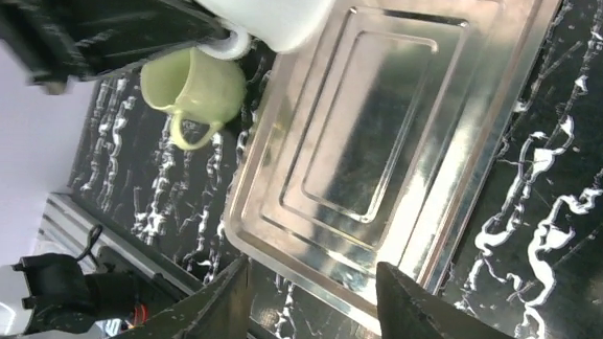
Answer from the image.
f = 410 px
Q1. I need to line up with the mug at (189, 85). How far sideways?
1) right 5 inches
2) left 5 inches
A1. 2

Q2. Along the direction of approach, how far does the mug at (189, 85) lie ahead of the tips?
1) 11 inches
2) 8 inches
3) 16 inches
A2. 1

Q3. distance gripper fingertips→the metal tray at (384, 117)?
1) 5 inches
2) 11 inches
A3. 2

